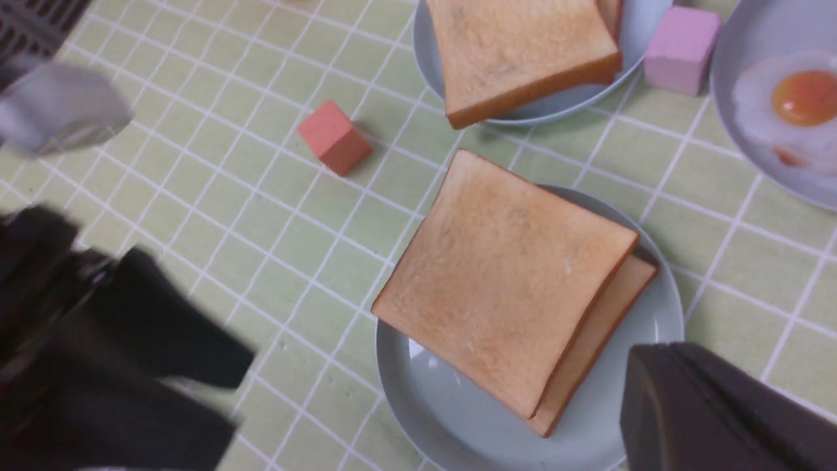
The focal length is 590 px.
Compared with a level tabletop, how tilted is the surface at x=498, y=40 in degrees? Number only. 1
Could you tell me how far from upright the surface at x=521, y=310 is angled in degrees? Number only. 83
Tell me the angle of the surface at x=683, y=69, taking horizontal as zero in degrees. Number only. 84
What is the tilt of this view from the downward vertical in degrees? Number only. 30
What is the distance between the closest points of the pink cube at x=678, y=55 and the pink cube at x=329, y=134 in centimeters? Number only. 20
